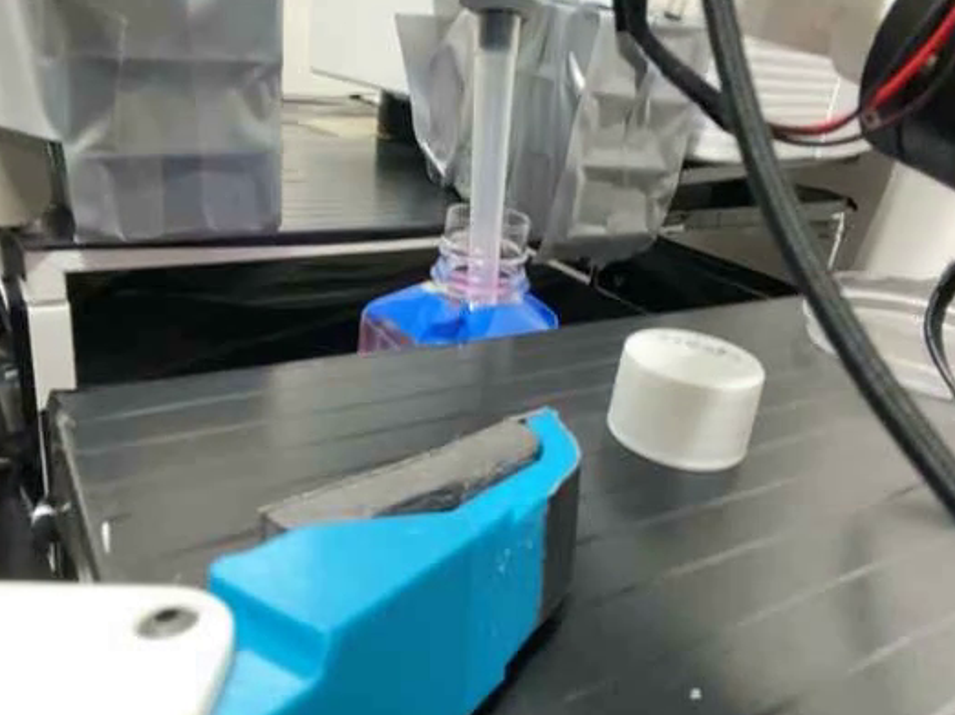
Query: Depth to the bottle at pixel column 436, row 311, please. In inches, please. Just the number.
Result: 12.3
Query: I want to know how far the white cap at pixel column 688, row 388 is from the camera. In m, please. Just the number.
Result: 0.209
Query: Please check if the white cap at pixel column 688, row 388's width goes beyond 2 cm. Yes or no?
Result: Yes
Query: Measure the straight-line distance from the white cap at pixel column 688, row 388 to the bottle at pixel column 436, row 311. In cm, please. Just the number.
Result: 12.6
